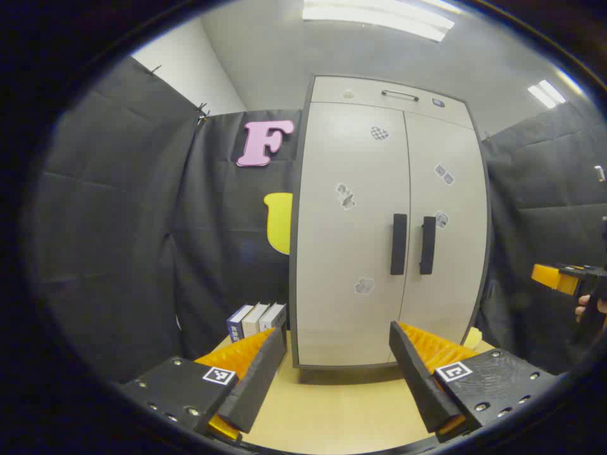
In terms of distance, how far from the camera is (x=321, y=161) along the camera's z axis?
451mm

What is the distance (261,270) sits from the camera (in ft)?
3.046

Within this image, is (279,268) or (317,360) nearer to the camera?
(317,360)

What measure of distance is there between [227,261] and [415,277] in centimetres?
82.6

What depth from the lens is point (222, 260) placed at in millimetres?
938

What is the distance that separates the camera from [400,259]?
394 mm

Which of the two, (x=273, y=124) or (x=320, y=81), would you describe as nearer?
(x=320, y=81)

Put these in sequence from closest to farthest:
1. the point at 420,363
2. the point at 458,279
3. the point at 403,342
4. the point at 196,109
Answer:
the point at 420,363 → the point at 403,342 → the point at 458,279 → the point at 196,109

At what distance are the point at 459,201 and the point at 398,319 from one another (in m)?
0.387

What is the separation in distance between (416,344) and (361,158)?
1.462 ft

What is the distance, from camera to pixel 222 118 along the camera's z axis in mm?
1017

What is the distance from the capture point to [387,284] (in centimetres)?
42.8

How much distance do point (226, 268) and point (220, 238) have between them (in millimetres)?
171

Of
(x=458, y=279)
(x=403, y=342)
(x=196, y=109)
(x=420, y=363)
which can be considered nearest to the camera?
(x=420, y=363)

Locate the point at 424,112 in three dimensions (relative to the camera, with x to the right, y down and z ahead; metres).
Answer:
(0.338, -0.391, 0.423)

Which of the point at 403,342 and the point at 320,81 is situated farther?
the point at 320,81

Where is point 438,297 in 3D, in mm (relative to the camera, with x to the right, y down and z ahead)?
(344, 209, 410)

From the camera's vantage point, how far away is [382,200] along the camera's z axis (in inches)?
17.08

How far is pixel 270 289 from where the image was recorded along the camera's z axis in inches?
36.20

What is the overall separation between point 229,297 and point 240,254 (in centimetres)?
26.8

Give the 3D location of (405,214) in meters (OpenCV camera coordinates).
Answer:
(0.218, -0.033, 0.393)

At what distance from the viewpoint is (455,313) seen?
1.314ft

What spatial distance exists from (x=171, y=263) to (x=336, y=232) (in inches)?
34.33
